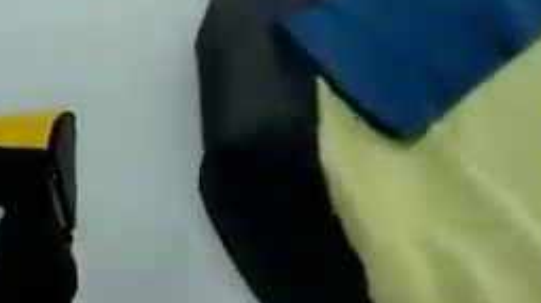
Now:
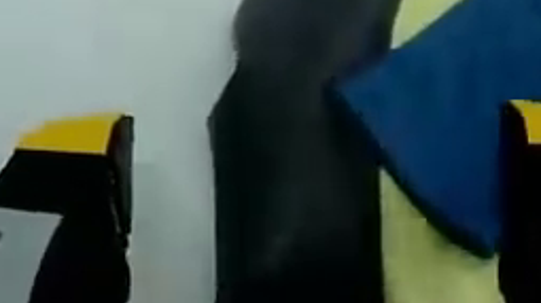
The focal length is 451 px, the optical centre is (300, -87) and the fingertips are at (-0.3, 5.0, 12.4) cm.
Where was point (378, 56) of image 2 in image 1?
[315, 0]
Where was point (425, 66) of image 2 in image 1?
[352, 6]
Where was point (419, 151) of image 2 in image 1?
[347, 64]
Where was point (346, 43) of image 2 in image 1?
out of view
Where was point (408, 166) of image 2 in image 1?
[338, 74]
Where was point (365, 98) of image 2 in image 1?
[304, 29]
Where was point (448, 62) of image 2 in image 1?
[372, 3]
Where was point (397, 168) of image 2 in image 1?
[330, 76]
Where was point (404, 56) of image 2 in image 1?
out of view
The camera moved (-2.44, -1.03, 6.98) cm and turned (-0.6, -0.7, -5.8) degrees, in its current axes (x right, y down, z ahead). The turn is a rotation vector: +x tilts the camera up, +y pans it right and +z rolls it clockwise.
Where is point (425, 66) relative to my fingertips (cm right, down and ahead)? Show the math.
In image 1: (352, 6)
Lens distortion: too large to triangulate
Estimated depth: about 16.7 cm
Right of the camera: about 5.0 cm
Down from the camera: about 6.1 cm
Offset = (right, down, depth) - fingertips = (5.0, 6.1, 16.7) - (-0.3, 5.0, 12.4) = (5.3, 1.1, 4.3) cm
If I closed now, would that point be between the fingertips? no
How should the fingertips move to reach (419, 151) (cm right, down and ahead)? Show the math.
In image 1: (347, 64)
Lens distortion: too large to triangulate
Estimated depth: about 13.7 cm
Right of the camera: about 4.1 cm
Down from the camera: about 8.3 cm
Offset = (right, down, depth) - fingertips = (4.1, 8.3, 13.7) - (-0.3, 5.0, 12.4) = (4.4, 3.3, 1.3) cm
If I closed now, would that point be between the fingertips? no
